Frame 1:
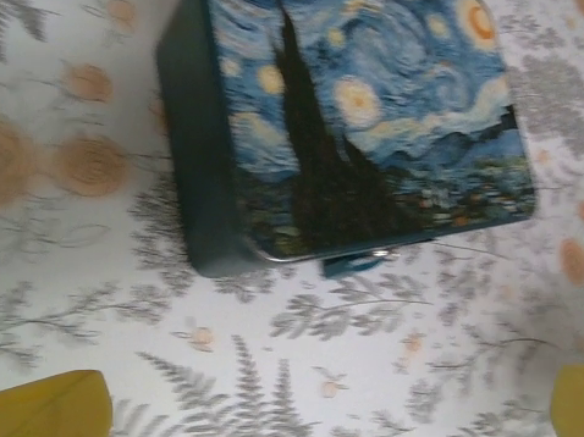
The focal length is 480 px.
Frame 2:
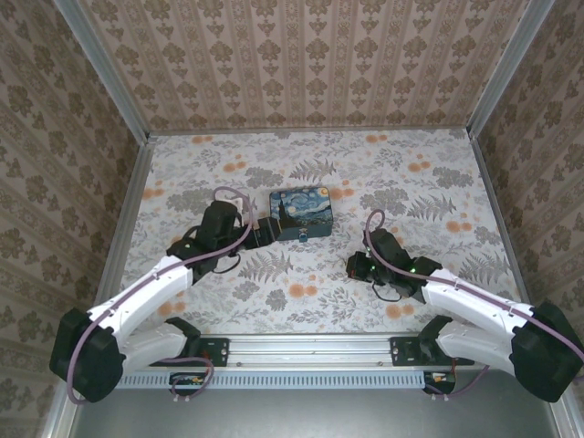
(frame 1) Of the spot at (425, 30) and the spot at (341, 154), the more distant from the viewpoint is the spot at (425, 30).
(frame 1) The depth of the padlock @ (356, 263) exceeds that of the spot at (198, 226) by 3.3 cm.
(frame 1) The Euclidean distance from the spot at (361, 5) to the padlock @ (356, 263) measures 12.0 cm.
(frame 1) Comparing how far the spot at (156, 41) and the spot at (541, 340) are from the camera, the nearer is the spot at (156, 41).
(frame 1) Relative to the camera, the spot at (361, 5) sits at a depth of 21.0 cm.
